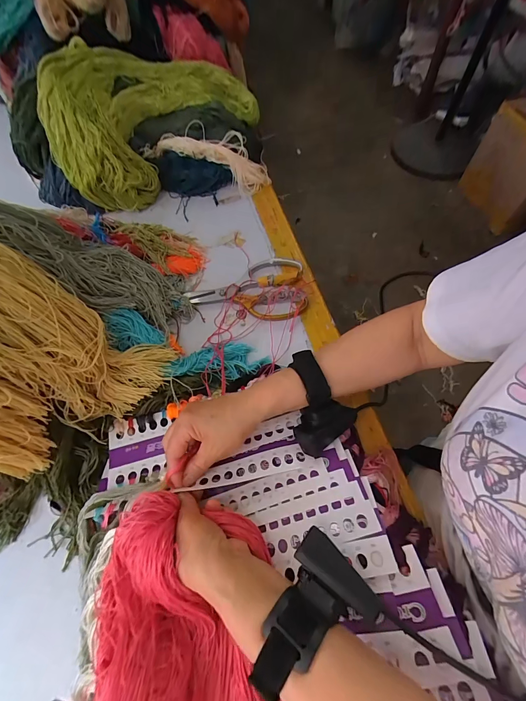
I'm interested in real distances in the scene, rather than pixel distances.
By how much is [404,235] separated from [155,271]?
142.5cm

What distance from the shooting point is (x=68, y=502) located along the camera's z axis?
0.368 metres

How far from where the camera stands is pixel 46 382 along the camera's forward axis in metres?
0.315

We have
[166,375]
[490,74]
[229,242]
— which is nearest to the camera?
[166,375]

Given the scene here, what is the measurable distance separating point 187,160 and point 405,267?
47.39 inches

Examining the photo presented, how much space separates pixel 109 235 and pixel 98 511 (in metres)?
0.397

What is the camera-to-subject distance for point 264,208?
587 mm

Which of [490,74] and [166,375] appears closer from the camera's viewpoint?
[166,375]

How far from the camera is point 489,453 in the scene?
202 mm

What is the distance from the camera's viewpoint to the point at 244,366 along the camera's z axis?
432mm

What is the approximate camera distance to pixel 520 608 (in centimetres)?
16.9

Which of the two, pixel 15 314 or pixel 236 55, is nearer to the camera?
pixel 15 314

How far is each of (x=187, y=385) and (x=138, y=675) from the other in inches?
10.21

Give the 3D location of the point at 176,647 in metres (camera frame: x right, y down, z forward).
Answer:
(-0.071, 0.243, 0.258)

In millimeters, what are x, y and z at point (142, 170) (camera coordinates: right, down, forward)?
(-220, -329, 577)

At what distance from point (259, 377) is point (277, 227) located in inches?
11.72

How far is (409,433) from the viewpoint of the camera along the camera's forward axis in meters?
1.146

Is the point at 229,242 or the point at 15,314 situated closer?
the point at 15,314

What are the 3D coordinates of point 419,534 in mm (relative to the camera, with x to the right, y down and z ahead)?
(156, 185, 316)

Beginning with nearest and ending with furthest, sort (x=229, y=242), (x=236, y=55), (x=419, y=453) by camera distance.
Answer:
(x=419, y=453)
(x=229, y=242)
(x=236, y=55)

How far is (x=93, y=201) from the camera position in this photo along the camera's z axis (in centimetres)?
56.6

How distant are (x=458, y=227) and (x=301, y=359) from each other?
1.629 meters

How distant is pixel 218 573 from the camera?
0.781ft
